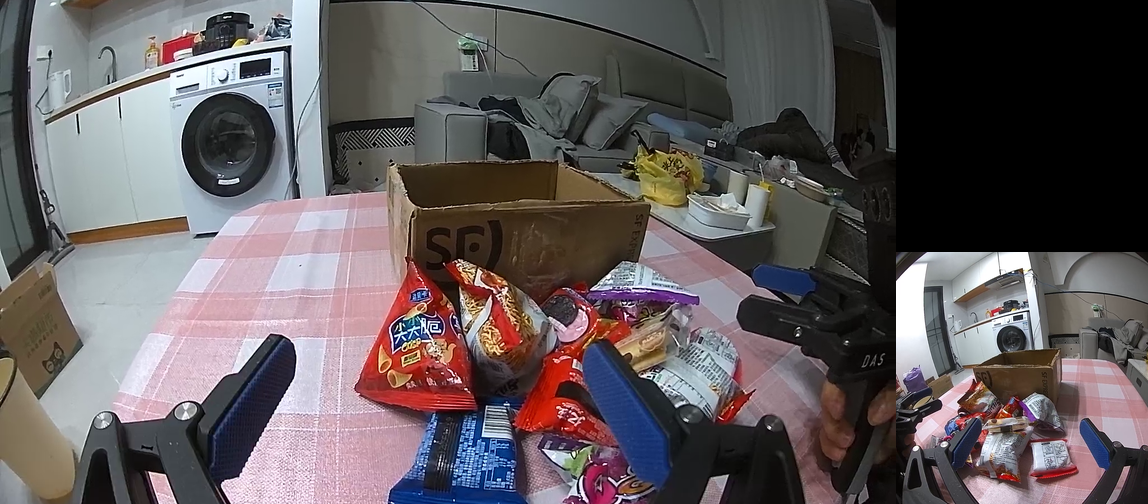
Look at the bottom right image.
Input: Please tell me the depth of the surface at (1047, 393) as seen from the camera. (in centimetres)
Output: 26.1 cm.
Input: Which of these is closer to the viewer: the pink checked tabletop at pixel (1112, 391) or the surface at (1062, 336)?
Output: The pink checked tabletop at pixel (1112, 391).
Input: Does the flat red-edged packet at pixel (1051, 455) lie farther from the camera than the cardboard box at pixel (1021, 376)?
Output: No.
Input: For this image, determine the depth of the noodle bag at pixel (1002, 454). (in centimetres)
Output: 14.7 cm.
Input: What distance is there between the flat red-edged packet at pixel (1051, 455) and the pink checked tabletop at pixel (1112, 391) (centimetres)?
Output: 30.8 cm.
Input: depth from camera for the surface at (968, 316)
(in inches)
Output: 127.1 in.
